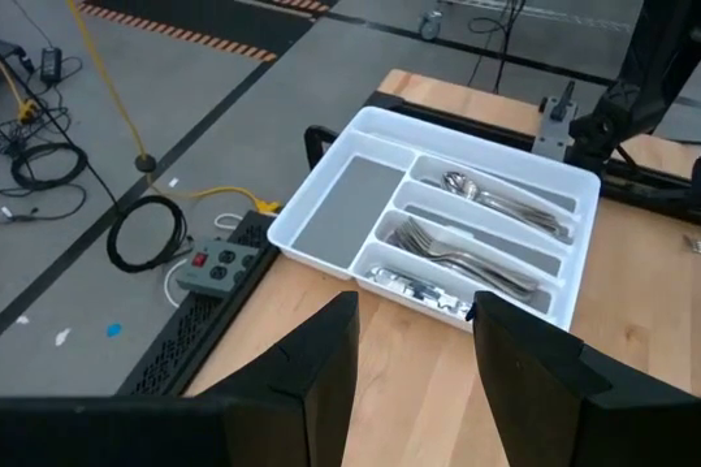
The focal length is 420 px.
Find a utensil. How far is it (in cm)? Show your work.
Position in the image: (455, 182)
Edge pixels: (442, 176), (567, 231)
Apparent size = √((567 - 442)² + (231 - 176)²) = 137 px
Real size ≈ 19.5 cm
Distance = focal length × real size / apparent size = 420 × 19.5 / 137 = 59.8 cm
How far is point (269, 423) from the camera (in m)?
0.042
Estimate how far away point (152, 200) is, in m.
1.469
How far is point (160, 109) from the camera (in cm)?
214.6
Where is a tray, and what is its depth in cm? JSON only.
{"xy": [370, 187], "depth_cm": 65.5}
